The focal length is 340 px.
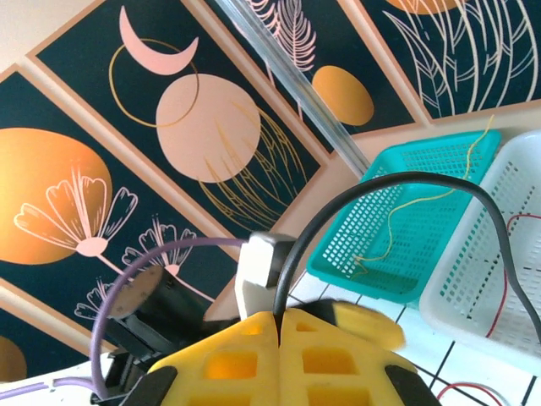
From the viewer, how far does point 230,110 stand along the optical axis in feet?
2.636

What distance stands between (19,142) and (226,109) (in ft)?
1.380

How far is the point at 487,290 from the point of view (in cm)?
47.1

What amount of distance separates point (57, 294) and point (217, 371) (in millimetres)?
733

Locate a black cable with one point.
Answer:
[406,179]

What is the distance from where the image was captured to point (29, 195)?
2.054ft

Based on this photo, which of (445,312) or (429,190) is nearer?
(445,312)

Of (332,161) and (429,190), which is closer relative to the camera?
(429,190)

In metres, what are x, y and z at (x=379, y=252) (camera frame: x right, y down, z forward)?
(0.228, 0.095, 0.693)

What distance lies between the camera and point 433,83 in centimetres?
62.8

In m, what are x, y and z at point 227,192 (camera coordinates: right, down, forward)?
(-0.103, -0.034, 0.814)

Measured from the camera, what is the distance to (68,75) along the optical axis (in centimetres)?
64.3

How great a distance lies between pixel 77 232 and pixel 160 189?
0.185m

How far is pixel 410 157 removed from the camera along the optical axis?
72.2cm

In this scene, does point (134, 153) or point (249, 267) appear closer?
point (249, 267)

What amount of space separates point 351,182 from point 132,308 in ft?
2.667

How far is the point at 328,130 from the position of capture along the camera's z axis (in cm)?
91.6

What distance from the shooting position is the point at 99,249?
689mm
